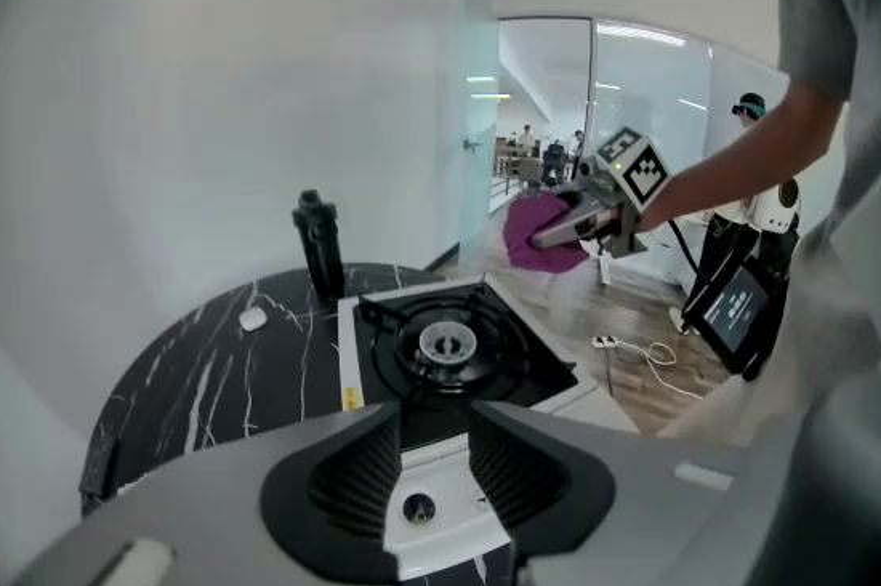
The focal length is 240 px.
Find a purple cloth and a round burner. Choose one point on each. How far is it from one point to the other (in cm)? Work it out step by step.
Purple cloth: pixel (531, 212), depth ≈ 27.6 cm
Round burner: pixel (449, 343), depth ≈ 26.3 cm
Offset in the image plane ≈ 18.4 cm
Depth offset = 27.6 − 26.3 = 1.3 cm
Straight-line distance = √(offset in the image plane² + depth offset²) = √(18.4² + 1.3²) = 18.4 cm
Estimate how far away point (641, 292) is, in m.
2.02
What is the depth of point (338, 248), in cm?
46.7
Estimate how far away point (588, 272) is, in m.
2.33
